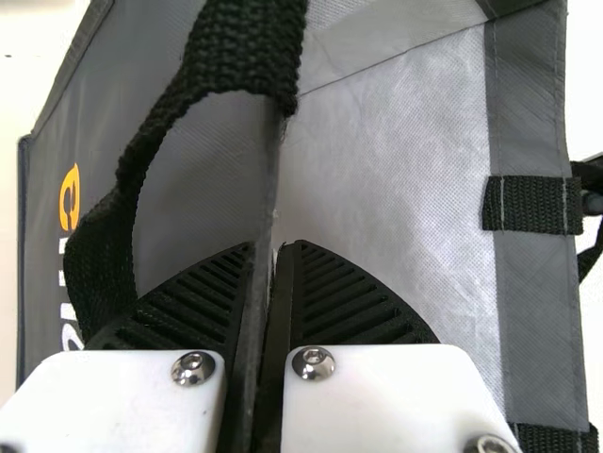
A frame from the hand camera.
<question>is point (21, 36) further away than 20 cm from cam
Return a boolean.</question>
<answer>True</answer>
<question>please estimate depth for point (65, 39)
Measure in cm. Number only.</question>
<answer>54.9</answer>
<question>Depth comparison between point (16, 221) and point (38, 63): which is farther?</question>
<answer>point (38, 63)</answer>
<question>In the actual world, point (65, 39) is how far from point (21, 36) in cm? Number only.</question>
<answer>5.4</answer>
